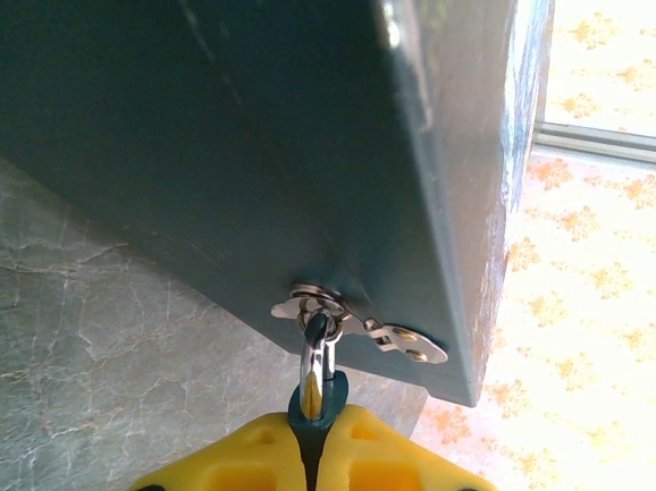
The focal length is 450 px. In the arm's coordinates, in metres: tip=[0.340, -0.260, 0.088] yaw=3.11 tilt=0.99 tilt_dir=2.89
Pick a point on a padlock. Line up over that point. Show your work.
Padlock: pixel (319, 403)
Going straight down, the gripper lands at: (93, 310)
Error right in the image ≈ 0.000 m
Error up in the image ≈ 0.014 m (as if seen from straight overhead; perspective puts the point's pixel below the landing spot)
Image right, in the arm's axes = (cos(yaw), sin(yaw)) = (cos(3.11), sin(3.11)) = (-1.000, 0.032)
Image up, in the arm's axes = (-sin(yaw), cos(yaw)) = (-0.032, -1.000)
Move = error right * image right + error up * image up = 0.000 * (-1.000, 0.032) + 0.014 * (-0.032, -1.000) = (0.000, -0.014) m
New position = tip + move = (0.340, -0.260) + (0.000, -0.014) = (0.340, -0.274) m
Distance to move = sqrt(0.000^2 + (-0.014)^2) = 0.014 m
Already lined up (within 0.02 m)? 0.014 < 0.02, so yes
